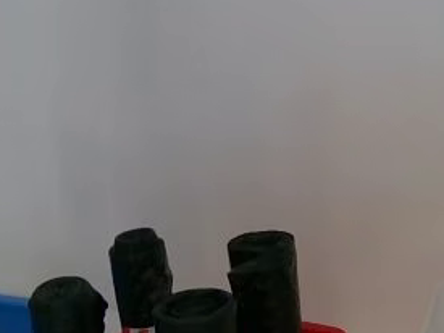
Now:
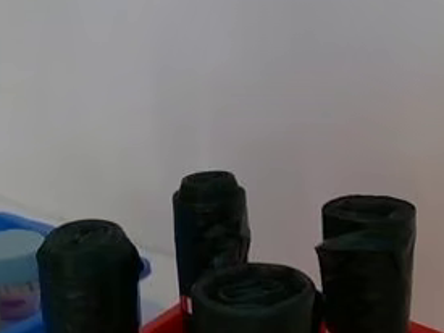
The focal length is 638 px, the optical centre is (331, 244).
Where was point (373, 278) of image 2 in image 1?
[271, 290]
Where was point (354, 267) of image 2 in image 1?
[256, 285]
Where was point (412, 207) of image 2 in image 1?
[291, 236]
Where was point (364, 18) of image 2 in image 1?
[233, 95]
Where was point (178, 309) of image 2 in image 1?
out of view
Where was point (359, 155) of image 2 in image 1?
[243, 200]
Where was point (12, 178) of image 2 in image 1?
out of view
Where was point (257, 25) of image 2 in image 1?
[146, 105]
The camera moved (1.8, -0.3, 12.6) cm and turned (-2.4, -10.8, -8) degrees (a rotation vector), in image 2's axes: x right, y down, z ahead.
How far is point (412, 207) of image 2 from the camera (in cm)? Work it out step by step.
Match in image 1: (291, 236)
Lens distortion: small
Without the rotation = (291, 236) rotated by (2.4, 10.8, 8) degrees = (415, 212)
Shift in y = 212 - 207 = 5 px, too small to triangulate
Depth by eye ≈ 31.6 cm
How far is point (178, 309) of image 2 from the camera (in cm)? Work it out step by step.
Match in image 1: out of view, so can't triangulate
Depth by eye ≈ 39.7 cm
